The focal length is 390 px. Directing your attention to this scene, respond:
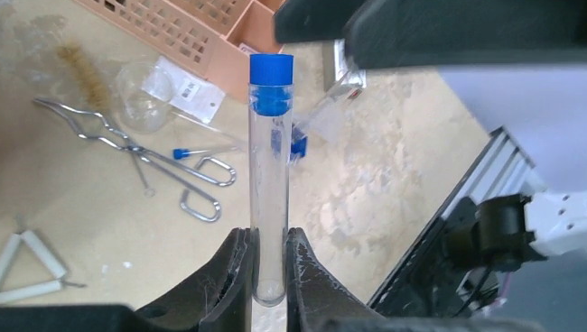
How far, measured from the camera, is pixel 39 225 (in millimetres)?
381

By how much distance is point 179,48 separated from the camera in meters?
0.49

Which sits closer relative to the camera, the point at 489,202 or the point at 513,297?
the point at 489,202

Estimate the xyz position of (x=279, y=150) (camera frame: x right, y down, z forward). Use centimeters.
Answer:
(-0.4, -0.5, 11.3)

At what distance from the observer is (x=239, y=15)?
51.5 centimetres

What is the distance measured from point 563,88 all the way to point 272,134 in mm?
699

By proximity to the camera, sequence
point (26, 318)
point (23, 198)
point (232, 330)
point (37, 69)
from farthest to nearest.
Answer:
1. point (37, 69)
2. point (23, 198)
3. point (232, 330)
4. point (26, 318)

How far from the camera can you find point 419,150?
644 millimetres

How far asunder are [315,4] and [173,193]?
344 mm

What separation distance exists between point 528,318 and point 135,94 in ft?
2.18

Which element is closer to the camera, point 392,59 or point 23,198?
point 392,59

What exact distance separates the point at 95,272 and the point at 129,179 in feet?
0.34

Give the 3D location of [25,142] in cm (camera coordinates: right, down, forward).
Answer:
(-28.1, -2.5, 40.2)

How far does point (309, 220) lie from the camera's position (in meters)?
0.51

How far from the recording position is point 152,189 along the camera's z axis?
44.0cm

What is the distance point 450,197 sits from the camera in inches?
25.04

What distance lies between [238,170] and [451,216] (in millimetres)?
344

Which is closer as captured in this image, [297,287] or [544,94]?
[297,287]

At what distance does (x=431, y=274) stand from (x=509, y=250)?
0.401 feet

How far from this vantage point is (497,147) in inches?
28.54

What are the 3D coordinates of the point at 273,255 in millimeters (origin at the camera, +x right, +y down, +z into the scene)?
(-7, 29, 123)

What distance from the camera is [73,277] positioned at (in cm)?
37.7

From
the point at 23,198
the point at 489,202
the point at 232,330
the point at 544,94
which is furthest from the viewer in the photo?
the point at 544,94
